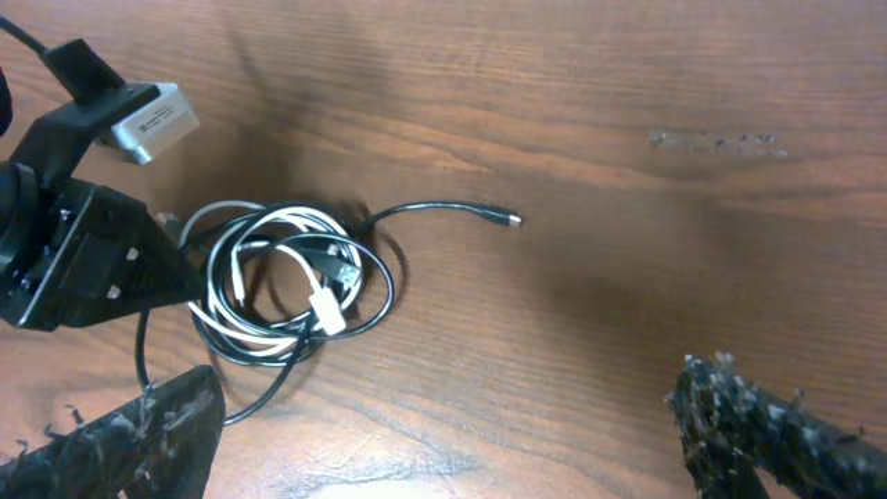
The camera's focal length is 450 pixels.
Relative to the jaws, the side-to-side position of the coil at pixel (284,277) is 10.6cm left.
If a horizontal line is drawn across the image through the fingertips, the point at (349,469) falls below it.
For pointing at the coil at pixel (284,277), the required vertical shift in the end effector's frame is down.
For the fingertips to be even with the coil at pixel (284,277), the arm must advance 19.6cm.
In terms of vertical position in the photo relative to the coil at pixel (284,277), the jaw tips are further down.
